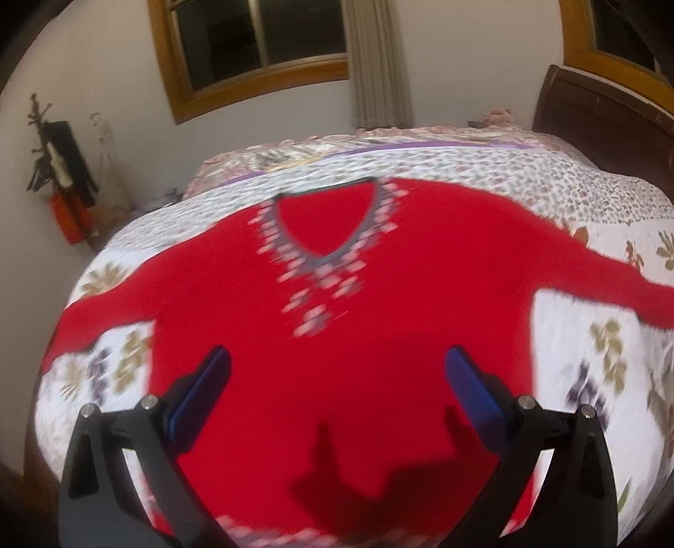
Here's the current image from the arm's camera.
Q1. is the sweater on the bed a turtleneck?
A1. No, the sweater has a V-neck.

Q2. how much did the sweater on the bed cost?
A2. Can't tell the sweater's price from a photo.

Q3. Please compute the straight-line distance between the spot at pixel (281, 377) and the curtain located at (379, 63). I need it in millimetres. Format: JSON
A3. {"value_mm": 1771}

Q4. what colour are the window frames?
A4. The window frames are a golden brown wood colour.

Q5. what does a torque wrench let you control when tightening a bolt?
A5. The torque applied to it

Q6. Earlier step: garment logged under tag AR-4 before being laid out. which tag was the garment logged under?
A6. AR-4

